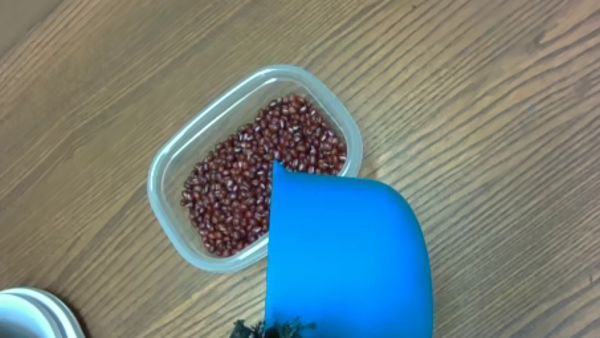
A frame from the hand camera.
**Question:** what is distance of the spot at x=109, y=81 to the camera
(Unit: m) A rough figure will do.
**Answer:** Close to 0.45 m.

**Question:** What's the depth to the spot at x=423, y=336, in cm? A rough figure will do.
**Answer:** Somewhere near 10 cm.

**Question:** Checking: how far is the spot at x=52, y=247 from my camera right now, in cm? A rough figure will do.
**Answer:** Somewhere near 42 cm.

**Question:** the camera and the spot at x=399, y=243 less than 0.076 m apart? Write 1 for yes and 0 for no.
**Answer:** 0

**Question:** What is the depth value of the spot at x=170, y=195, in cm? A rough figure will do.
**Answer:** Depth: 34 cm.

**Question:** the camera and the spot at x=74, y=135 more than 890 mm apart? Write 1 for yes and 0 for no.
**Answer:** 0

